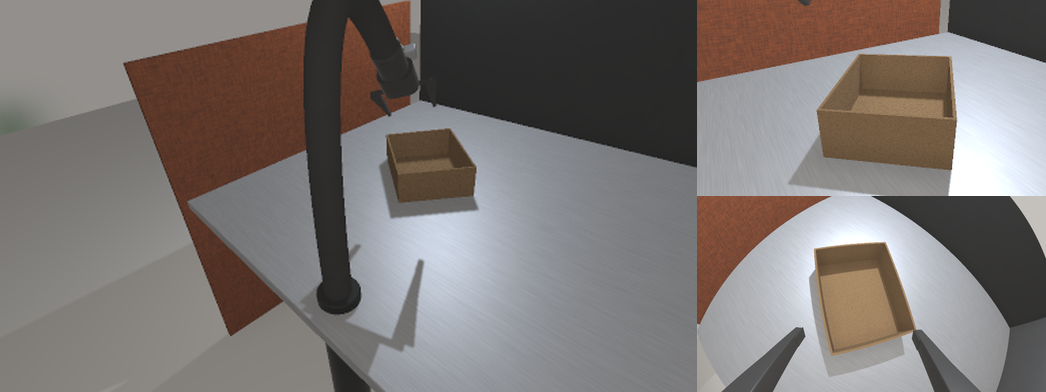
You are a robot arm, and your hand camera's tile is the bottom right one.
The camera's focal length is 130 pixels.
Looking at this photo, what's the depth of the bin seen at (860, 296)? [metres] 0.386
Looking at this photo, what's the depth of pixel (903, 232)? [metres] 0.532
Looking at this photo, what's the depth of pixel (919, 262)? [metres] 0.492
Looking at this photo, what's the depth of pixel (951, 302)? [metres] 0.471
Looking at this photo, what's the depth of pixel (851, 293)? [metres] 0.381
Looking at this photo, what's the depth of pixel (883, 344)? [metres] 0.357
